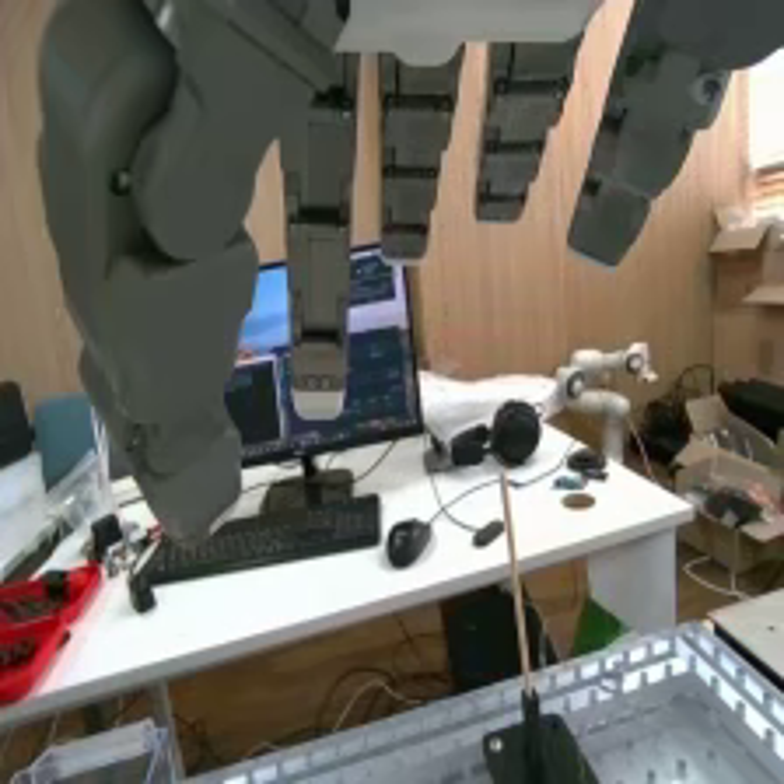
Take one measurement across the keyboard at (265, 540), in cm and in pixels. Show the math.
Actual size: about 43.1 cm
Edges: (146, 561), (380, 520)
Apparent size = sqrt((380 - 146)^2 + (561 - 520)^2) = 238 px
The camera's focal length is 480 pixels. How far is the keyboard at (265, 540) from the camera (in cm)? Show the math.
Depth = focal length * actual size / apparent size = 480 * 43.1 / 238 = 86.9 cm
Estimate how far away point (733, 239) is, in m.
2.785
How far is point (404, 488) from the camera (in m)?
1.024
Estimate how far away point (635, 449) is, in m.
2.987
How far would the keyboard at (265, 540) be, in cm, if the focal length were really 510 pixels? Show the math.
Depth = focal length * actual size / apparent size = 510 * 43.1 / 238 = 92.4 cm
